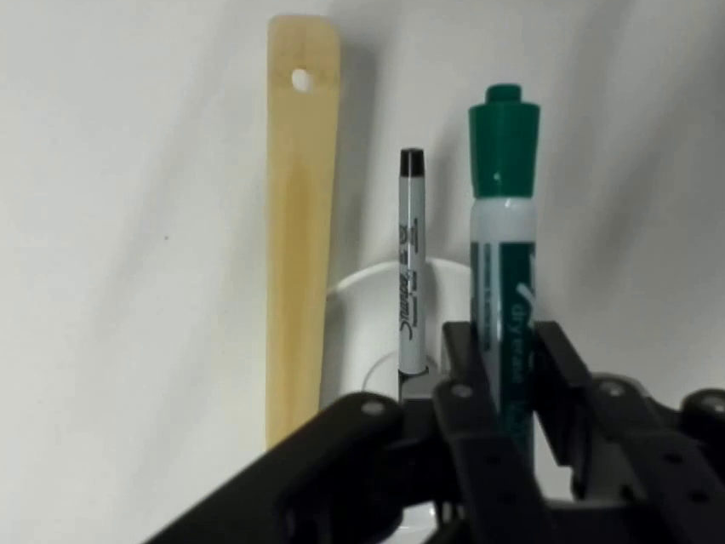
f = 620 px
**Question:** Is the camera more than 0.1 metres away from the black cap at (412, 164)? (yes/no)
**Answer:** yes

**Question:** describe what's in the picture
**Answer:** A black gripper is around a green dry erase marker, with a Sharpie, a flat tan handle with a hole and a white round container on or over a white surface.

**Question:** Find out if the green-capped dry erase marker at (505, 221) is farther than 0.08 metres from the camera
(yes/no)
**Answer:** yes

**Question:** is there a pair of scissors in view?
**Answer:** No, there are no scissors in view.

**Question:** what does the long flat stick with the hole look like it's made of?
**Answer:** It looks like it's made of wood or bamboo.

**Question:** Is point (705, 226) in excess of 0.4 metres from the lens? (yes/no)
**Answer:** no

